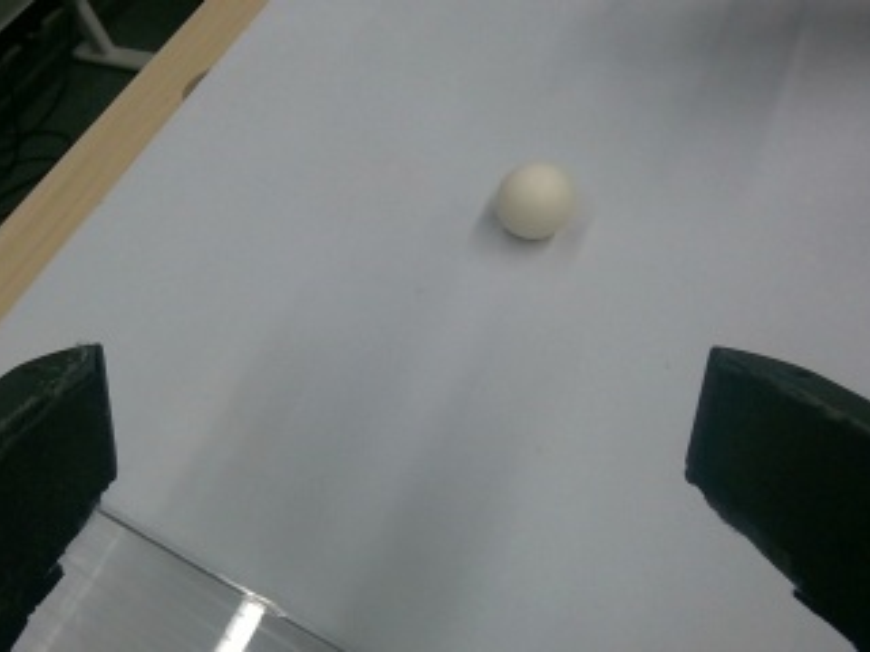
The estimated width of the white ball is 4 cm.
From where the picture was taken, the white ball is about 30 cm away.
